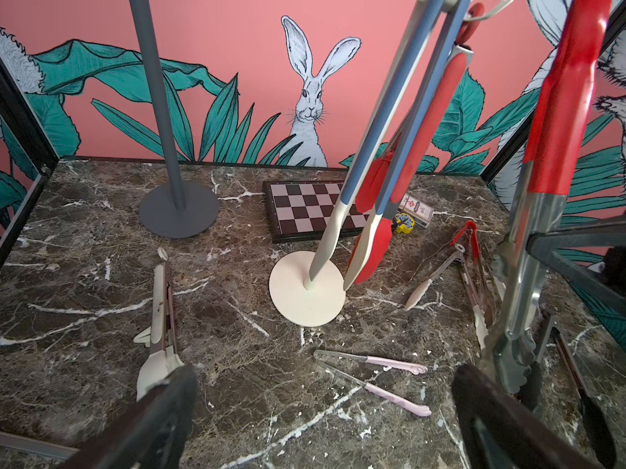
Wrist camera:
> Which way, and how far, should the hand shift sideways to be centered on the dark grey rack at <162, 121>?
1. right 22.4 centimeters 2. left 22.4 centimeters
2
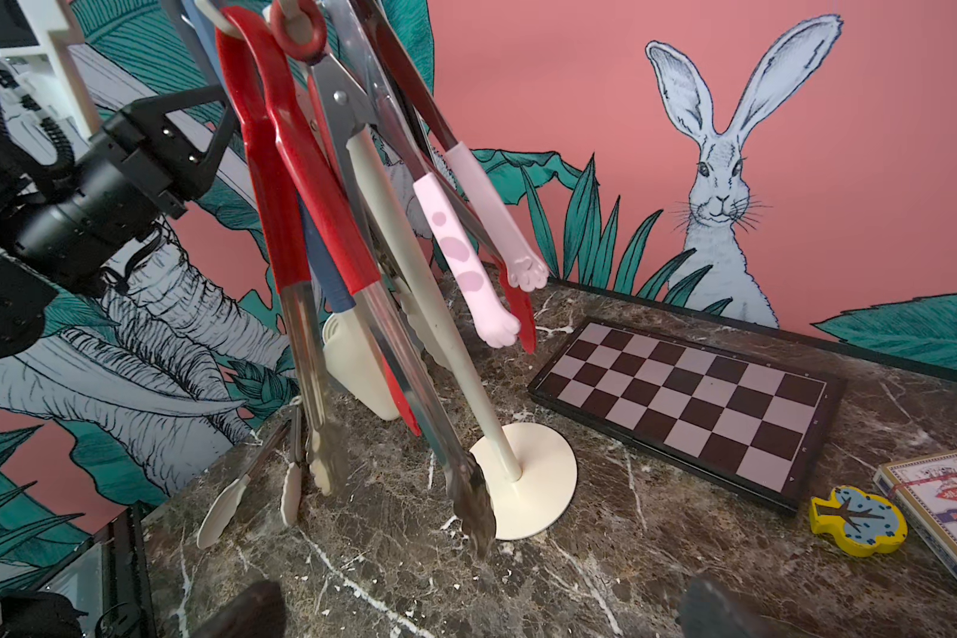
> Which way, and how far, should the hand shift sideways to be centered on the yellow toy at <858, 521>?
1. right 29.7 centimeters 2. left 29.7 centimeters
1
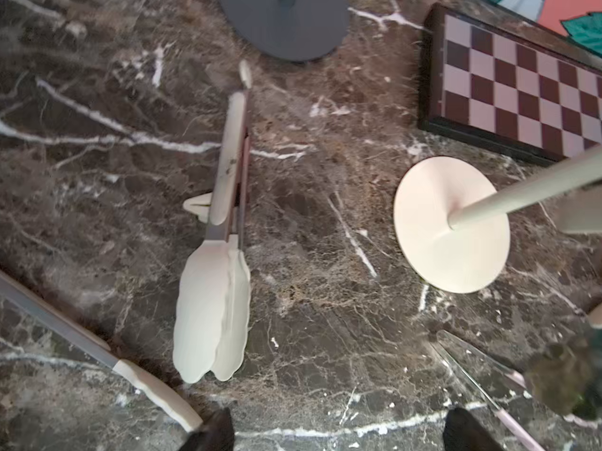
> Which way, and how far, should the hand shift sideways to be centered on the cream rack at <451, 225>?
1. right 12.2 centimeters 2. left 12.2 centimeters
1
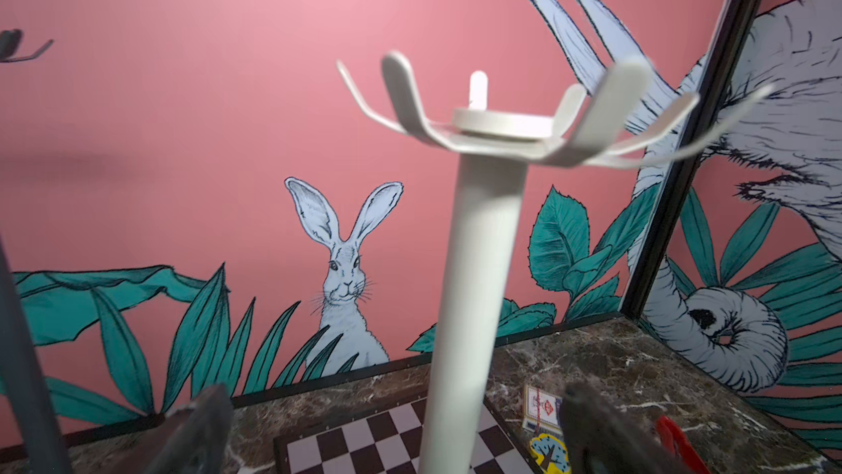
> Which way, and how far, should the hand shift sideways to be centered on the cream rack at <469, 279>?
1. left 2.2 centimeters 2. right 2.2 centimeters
2
